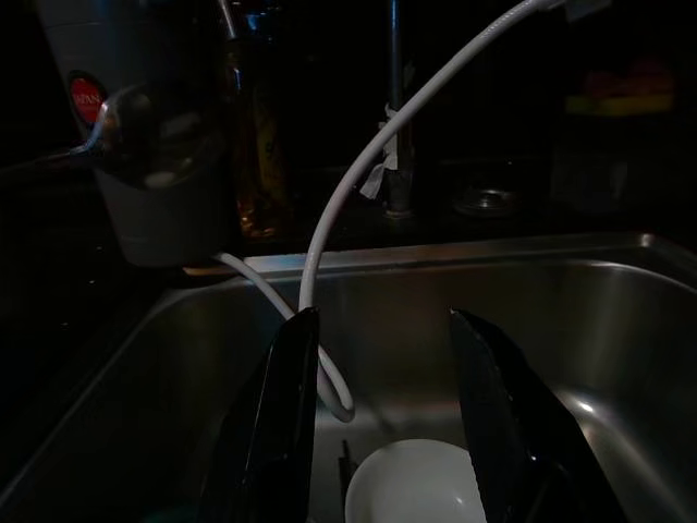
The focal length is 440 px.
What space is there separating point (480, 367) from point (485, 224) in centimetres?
41.6

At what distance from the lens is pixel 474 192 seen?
0.530 metres

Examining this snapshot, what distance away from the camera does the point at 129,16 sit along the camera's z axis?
346 mm

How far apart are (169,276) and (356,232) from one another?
205 millimetres

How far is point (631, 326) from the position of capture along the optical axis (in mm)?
430

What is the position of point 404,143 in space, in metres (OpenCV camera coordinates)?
(0.059, -0.117, 0.454)

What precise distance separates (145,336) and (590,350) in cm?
44.7

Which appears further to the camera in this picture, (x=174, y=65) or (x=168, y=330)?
(x=168, y=330)

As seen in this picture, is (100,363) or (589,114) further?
(589,114)

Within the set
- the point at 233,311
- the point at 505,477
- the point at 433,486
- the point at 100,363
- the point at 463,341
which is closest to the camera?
the point at 505,477

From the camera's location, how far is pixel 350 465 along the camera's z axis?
484mm

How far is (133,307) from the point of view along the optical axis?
0.407 metres

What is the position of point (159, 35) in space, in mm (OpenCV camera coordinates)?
(-154, -182, 361)

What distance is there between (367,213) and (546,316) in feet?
0.757

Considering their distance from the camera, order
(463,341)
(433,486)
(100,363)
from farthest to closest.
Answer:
(433,486), (100,363), (463,341)

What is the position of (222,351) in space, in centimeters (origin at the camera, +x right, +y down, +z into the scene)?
(-13.3, 10.1, 46.9)

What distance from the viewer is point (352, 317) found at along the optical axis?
479 millimetres

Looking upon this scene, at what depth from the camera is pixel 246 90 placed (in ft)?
1.420

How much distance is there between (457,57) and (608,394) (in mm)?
371

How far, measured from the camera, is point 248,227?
0.493 m

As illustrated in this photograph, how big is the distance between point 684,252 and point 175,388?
0.518 m

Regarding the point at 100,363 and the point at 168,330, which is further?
the point at 168,330

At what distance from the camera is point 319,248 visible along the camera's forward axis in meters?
0.343
